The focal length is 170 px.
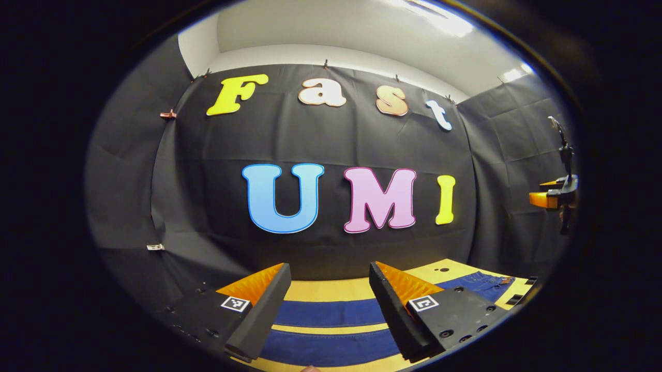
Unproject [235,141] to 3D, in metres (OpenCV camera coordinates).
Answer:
(-0.397, -0.226, 0.582)

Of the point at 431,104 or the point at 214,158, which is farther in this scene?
the point at 431,104

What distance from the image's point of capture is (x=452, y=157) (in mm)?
723

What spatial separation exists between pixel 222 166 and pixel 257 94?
0.438 m

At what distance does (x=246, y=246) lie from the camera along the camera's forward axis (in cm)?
58.2

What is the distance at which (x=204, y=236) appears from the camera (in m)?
0.528

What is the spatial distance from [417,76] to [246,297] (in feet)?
5.749

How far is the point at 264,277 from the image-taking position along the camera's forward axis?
0.367 feet

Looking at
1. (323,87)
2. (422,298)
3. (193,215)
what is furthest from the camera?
(323,87)

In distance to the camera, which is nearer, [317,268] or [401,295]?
[401,295]

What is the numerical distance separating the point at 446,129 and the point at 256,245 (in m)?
1.220

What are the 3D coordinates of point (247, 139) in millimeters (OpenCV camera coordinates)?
(-342, -232, 589)

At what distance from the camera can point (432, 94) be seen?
83.7 cm

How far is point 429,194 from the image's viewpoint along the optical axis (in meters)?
0.663

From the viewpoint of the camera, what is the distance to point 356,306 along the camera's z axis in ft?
1.398

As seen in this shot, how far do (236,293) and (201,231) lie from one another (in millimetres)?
666

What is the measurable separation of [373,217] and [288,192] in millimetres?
335

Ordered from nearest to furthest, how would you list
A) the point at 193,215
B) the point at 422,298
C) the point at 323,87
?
the point at 422,298 → the point at 193,215 → the point at 323,87

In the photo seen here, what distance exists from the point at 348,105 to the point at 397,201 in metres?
0.546

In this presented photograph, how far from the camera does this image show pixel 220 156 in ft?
1.854

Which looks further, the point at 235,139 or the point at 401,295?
the point at 235,139

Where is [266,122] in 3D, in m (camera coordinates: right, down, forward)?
(-0.275, -0.323, 0.612)

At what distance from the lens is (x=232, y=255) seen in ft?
1.890
